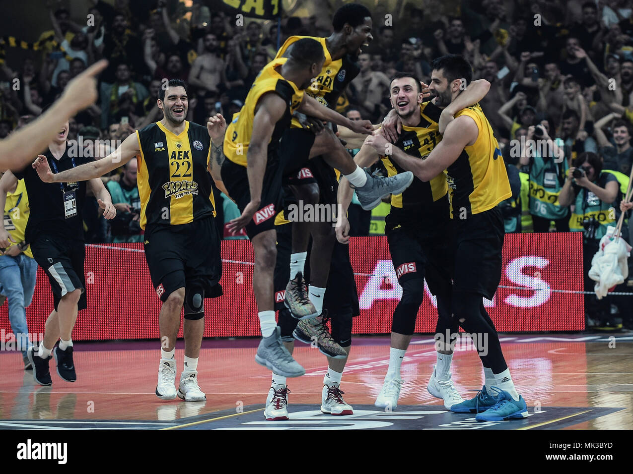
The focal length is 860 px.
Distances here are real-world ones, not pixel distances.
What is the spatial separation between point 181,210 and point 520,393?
3223 millimetres

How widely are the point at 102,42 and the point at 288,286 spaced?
36.1ft

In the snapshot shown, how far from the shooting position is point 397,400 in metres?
6.38

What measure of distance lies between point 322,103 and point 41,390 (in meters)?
4.02

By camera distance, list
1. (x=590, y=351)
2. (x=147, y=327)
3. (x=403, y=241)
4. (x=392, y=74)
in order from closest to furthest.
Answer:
(x=403, y=241), (x=590, y=351), (x=147, y=327), (x=392, y=74)

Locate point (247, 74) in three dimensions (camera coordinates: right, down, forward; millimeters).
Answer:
(-1208, -2876, 15154)

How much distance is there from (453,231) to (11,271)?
559cm

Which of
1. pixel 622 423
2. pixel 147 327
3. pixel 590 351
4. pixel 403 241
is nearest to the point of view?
pixel 622 423

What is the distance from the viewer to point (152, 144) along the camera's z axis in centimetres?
738

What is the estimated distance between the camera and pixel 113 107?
584 inches

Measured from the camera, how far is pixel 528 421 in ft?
18.2

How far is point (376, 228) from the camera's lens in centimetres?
1234

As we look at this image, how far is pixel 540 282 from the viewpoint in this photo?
11326mm

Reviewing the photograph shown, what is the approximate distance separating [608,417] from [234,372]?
4.35m

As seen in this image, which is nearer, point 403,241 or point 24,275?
point 403,241

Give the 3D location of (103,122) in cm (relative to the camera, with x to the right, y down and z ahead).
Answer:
(-373, -201, 1499)

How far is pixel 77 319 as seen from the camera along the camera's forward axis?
11.6 meters

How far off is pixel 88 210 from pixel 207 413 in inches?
257

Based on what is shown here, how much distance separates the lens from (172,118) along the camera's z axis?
7505 mm

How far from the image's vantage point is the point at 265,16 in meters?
13.2

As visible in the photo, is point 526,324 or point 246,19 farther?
point 246,19

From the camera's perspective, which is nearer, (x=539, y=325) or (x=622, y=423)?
(x=622, y=423)

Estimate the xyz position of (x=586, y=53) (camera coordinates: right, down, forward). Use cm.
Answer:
(459, -313, 1462)
